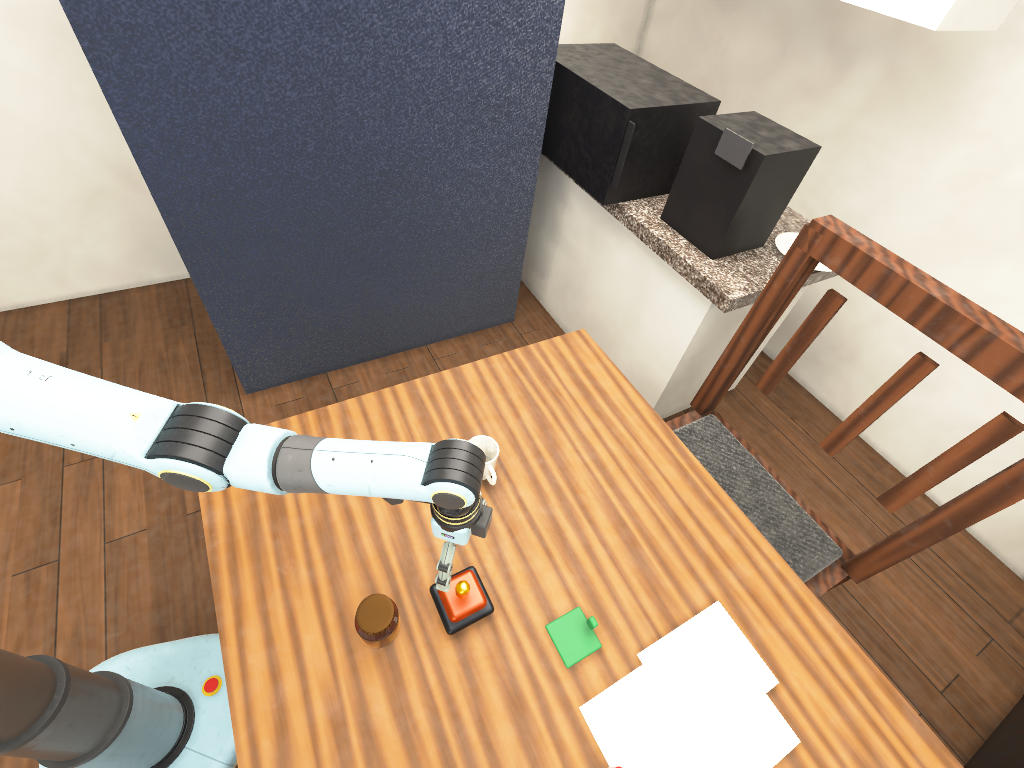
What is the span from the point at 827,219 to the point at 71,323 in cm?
321.4

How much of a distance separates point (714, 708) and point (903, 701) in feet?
1.393

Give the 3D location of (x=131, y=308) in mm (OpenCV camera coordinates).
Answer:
(-1974, -392, 2469)

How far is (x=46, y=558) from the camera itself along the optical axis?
1656 millimetres

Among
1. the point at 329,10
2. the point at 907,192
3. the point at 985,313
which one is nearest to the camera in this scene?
the point at 985,313

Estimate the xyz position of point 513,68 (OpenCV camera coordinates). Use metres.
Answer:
(0.005, -1.144, 1.726)

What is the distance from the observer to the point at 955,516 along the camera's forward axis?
1.165 metres

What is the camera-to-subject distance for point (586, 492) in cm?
123.4

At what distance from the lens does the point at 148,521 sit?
1.778 m

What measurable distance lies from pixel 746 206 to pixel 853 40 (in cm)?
115.4

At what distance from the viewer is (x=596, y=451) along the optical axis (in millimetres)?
1321

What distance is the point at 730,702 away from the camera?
0.951 m

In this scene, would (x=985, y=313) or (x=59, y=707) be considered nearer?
(x=59, y=707)

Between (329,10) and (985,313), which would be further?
(329,10)

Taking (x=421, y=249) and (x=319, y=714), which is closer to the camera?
(x=319, y=714)

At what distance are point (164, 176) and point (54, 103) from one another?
1052 mm

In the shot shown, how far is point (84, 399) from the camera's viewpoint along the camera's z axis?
0.525 metres

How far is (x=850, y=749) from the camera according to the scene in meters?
0.930

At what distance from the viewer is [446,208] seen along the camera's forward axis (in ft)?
6.584

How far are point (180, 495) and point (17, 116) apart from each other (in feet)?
5.431

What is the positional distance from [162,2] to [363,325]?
49.70 inches

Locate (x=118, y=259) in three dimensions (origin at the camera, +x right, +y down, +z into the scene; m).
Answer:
(-2.016, -0.638, 2.438)

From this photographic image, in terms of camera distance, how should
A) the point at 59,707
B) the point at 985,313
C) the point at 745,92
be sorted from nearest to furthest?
the point at 59,707
the point at 985,313
the point at 745,92
